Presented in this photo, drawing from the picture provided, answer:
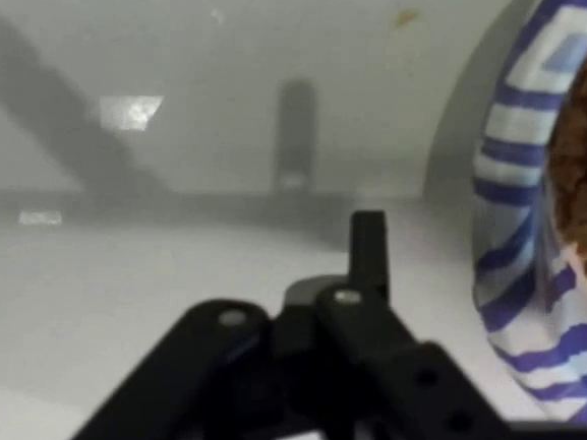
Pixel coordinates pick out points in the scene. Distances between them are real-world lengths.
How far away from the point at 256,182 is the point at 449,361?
8.4cm

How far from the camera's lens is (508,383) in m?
0.20

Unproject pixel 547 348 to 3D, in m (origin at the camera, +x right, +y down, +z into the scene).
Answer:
(0.053, 0.026, 0.152)

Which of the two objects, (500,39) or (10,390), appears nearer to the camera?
(500,39)

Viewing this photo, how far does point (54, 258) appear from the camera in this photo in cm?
17.9

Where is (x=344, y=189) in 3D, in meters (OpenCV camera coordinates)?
(0.012, -0.007, 0.175)

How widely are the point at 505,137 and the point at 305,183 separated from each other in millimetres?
53

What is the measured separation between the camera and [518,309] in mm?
146

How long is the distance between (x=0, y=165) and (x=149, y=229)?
0.04 metres

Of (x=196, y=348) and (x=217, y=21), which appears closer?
(x=196, y=348)

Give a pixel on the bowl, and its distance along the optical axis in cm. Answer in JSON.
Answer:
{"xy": [518, 124], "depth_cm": 13.3}

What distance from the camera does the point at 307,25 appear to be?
15.9 centimetres

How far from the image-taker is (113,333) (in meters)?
0.19

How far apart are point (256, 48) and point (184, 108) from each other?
0.02m

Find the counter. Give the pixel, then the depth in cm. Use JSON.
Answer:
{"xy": [186, 21], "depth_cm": 15.7}

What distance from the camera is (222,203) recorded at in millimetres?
175

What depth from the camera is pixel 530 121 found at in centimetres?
13.2

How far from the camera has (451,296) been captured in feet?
0.62

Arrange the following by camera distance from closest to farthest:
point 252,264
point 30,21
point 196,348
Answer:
1. point 196,348
2. point 30,21
3. point 252,264
